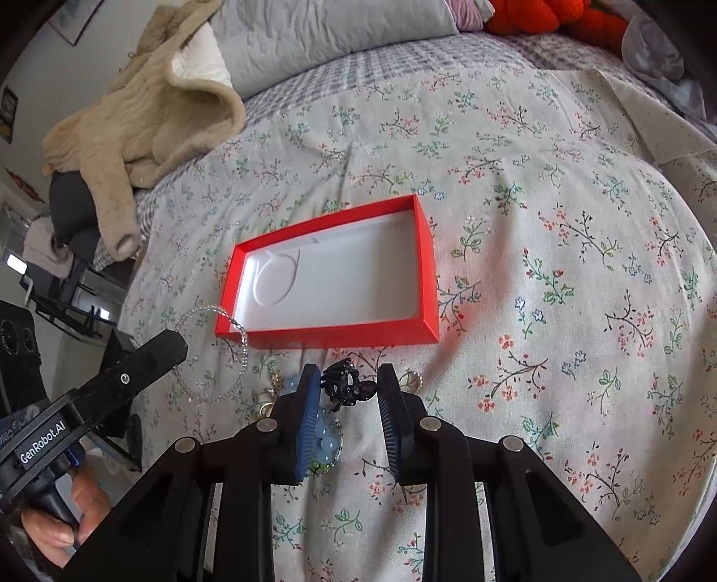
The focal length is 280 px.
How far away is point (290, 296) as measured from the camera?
226 mm

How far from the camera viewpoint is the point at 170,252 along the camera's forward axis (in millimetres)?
442

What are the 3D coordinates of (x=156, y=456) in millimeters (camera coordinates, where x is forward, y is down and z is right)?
(261, 209, -264)

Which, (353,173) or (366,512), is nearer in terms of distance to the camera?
(366,512)

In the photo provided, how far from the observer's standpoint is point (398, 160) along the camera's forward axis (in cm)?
28.8

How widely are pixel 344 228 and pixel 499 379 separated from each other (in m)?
0.161

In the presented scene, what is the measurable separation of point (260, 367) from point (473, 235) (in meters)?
0.231

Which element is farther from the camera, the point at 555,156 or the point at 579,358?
the point at 555,156

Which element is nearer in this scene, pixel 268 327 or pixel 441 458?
pixel 441 458

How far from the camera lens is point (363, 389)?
0.127m

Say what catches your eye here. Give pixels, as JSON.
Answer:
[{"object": "box", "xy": [427, 273]}, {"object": "blue bead bracelet", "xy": [324, 440]}, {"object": "necklace", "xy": [210, 354]}, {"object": "small ring", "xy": [416, 383]}, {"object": "beige garment", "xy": [148, 112]}, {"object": "grey pillow", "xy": [323, 35]}]

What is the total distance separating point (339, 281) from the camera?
20.7cm

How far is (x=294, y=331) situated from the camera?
18.5 cm

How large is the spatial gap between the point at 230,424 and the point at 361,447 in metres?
0.144

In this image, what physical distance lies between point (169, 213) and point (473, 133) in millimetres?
656

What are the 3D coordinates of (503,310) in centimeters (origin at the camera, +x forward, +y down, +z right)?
(17.6, 0.5, 10.9)

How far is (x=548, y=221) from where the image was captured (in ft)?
0.606

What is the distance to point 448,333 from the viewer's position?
193 mm
